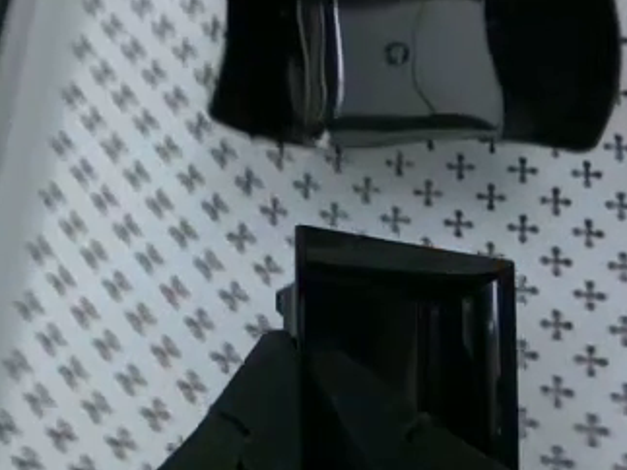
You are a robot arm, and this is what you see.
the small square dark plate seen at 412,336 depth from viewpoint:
13.4 cm
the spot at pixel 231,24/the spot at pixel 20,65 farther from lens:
the spot at pixel 20,65
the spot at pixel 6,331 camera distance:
16.2 cm
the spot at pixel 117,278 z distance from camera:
16.6 cm
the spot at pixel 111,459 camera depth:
15.2 cm
